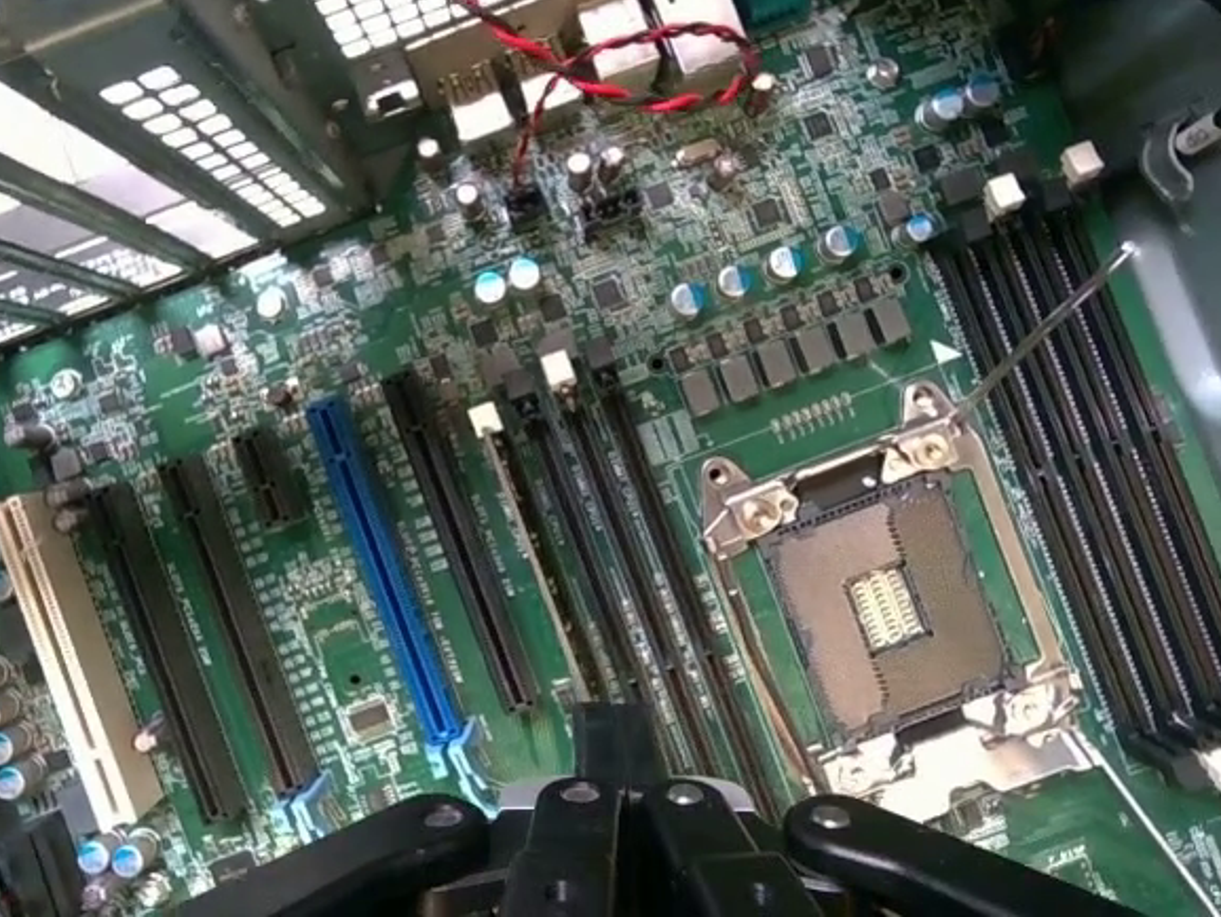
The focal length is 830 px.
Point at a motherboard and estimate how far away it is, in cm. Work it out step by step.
Location: (501, 453)
Opposite edges: (25, 808), (1167, 369)
Apparent size = sqrt((1167 - 25)**2 + (808 - 369)**2) = 1223 px
True size ~ 31.8 cm
Distance from the camera = focal length * true size / apparent size = 830 * 31.8 / 1223 = 21.6 cm
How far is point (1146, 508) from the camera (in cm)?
20.8
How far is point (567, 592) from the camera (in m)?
0.214
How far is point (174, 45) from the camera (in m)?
0.119
